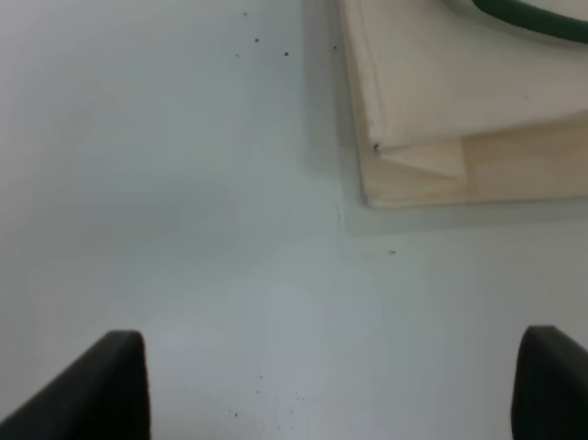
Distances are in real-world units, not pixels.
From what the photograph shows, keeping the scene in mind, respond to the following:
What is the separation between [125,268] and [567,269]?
246 mm

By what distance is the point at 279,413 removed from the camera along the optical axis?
14.43 inches

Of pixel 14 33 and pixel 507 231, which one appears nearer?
pixel 507 231

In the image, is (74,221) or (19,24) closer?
(74,221)

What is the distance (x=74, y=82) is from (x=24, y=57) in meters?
0.047

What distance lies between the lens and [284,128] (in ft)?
1.511

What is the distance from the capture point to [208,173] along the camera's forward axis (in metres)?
0.446

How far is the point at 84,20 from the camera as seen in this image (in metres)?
0.524

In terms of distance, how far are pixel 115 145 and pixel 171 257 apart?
94mm

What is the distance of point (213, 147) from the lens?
0.456 meters

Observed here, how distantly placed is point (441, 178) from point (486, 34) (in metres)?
0.087

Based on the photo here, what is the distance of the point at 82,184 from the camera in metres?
0.448

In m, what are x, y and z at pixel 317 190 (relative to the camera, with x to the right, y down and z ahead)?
(0.014, -0.018, 0.435)

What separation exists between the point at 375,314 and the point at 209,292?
9.3 cm

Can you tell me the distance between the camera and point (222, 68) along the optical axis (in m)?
0.490

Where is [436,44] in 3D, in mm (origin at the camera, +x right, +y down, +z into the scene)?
(83, -102, 417)

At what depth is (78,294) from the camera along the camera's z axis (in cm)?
40.9

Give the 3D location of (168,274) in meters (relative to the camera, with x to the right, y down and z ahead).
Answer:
(-0.071, 0.031, 0.412)

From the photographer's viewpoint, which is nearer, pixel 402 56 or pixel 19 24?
pixel 402 56

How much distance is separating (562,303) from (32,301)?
28.9 centimetres

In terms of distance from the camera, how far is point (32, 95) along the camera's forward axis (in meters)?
0.489
